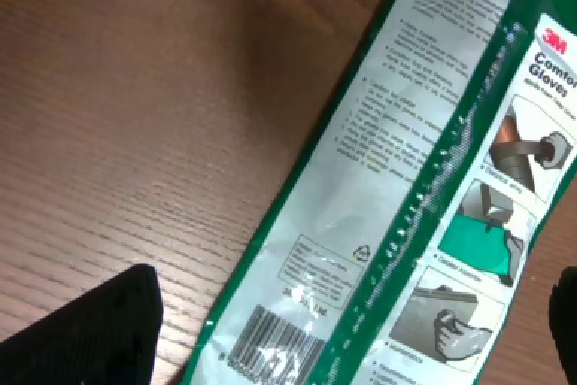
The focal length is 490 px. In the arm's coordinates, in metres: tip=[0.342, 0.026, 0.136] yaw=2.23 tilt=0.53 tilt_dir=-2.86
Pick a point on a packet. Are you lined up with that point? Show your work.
Packet: at (364, 305)
Going straight down, the gripper lands at: (289, 202)
Error right in the image ≈ 0.034 m
Error up in the image ≈ -0.047 m
Image right, in the arm's axes = (cos(yaw), sin(yaw)) = (cos(2.23), sin(2.23)) = (-0.612, 0.790)
Image up, in the arm's axes = (-sin(yaw), cos(yaw)) = (-0.790, -0.612)
Move = error right × image right + error up × image up = 0.034 × (-0.612, 0.790) + (-0.047) × (-0.790, -0.612) = (0.016, 0.056) m
Goal = tip + move = (0.342, 0.026) + (0.016, 0.056) = (0.358, 0.082) m
Distance to move = √(0.016² + 0.056²) = 0.058 m
Lined up (within 0.02 m)? 0.058 ≥ 0.02, so no
